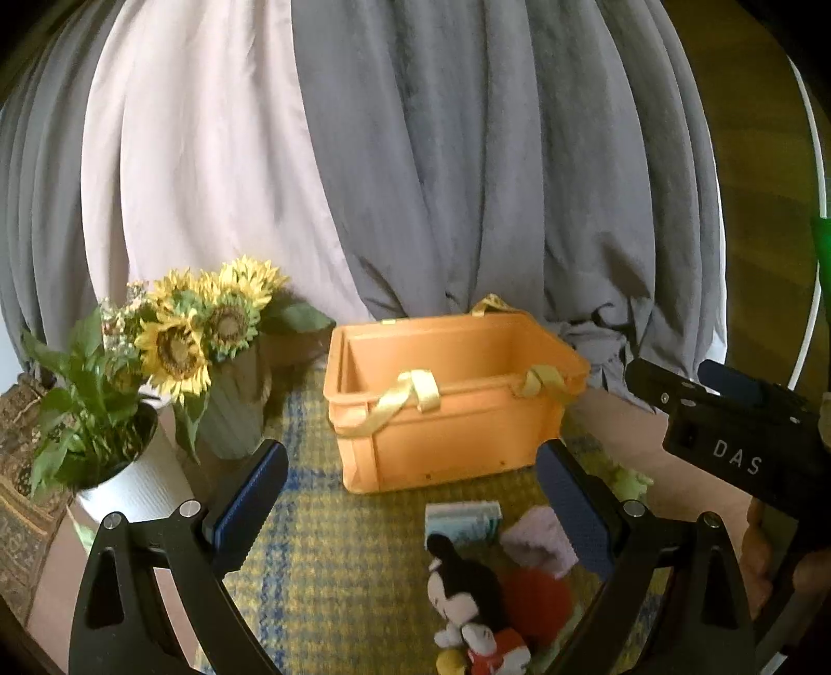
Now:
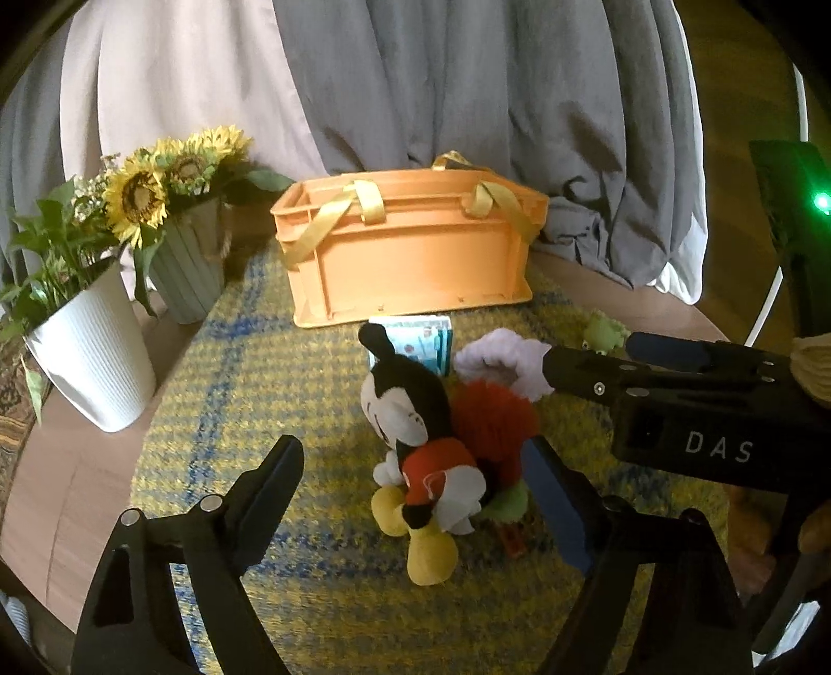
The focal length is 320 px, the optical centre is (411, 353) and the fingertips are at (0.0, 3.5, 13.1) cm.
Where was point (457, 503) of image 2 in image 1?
[509, 670]
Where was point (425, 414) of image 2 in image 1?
[485, 611]
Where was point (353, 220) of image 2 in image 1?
[409, 409]
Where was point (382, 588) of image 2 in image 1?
out of view
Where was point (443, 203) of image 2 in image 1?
[494, 388]
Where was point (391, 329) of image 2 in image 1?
[447, 519]
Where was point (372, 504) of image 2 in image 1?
[437, 665]
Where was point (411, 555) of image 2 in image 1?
out of view
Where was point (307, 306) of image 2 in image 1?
[358, 473]
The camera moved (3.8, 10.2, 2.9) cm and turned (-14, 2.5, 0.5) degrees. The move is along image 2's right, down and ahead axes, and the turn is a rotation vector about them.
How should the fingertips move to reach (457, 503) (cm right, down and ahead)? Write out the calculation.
Same point in image 1: (509, 670)
Lens distortion: too large to triangulate
Estimated depth ≈ 14.6 cm
Right of the camera ≈ 2.3 cm
Down from the camera ≈ 7.5 cm
Offset = (right, down, depth) − fingertips = (2.3, 7.5, 14.6) − (0.0, 3.5, 13.1) = (2.3, 4.0, 1.5) cm
Would closing now pinch that exact spot? no
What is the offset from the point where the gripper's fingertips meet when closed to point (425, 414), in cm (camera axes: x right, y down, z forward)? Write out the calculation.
Same point in image 1: (485, 611)
Lens distortion: too large to triangulate
Estimated depth ≈ 17.6 cm
Right of the camera = (x − centre x) × depth ÷ focal length = (425 − 411) × 17.6 ÷ 320 = 0.8 cm
Down from the camera = (y − centre y) × depth ÷ focal length = (414 − 353) × 17.6 ÷ 320 = 3.4 cm
Offset = (right, down, depth) − fingertips = (0.8, 3.4, 17.6) − (0.0, 3.5, 13.1) = (0.8, -0.1, 4.5) cm
Would closing now pinch that exact spot? no
